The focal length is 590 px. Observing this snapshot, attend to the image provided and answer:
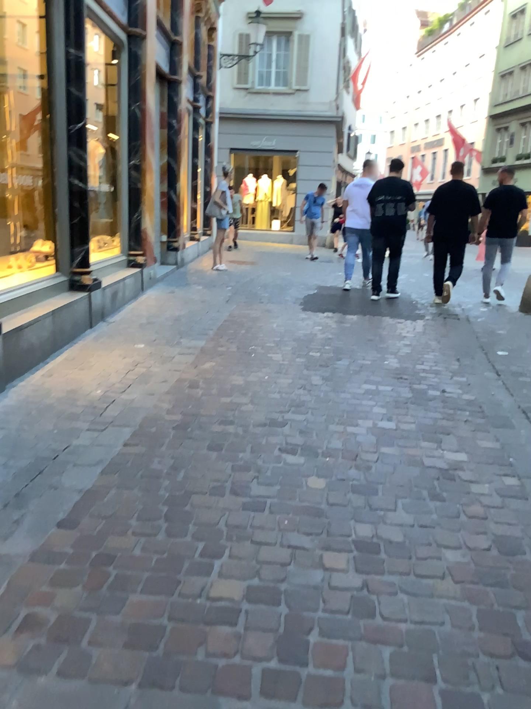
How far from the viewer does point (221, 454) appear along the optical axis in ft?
9.57

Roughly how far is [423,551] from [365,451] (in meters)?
0.88

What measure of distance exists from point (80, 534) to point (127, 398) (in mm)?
1535

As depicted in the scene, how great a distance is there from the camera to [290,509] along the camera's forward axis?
2404 millimetres

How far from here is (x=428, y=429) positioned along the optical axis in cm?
333

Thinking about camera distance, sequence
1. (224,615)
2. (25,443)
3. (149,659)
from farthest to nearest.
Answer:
(25,443) → (224,615) → (149,659)

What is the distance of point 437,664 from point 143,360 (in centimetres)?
334

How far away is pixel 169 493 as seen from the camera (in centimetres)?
252

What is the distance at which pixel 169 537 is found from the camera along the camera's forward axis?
2184mm

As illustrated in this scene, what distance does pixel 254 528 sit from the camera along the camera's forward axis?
2.25 m

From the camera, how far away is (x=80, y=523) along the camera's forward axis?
2.28 metres

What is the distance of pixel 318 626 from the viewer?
1752 millimetres

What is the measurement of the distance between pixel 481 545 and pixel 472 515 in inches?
9.1

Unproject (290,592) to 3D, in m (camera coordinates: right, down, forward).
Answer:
(0.08, 0.79, 1.89)

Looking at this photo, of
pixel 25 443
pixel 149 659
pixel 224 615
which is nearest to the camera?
pixel 149 659

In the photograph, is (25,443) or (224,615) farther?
(25,443)

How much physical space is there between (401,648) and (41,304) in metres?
3.90

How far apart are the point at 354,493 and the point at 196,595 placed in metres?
0.94

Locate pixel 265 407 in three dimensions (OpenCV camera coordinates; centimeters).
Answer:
(1, 37, 359)

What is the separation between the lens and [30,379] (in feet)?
12.9

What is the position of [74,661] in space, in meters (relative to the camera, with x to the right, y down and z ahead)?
(-0.51, 0.85, 1.60)

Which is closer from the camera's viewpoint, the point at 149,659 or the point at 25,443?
the point at 149,659
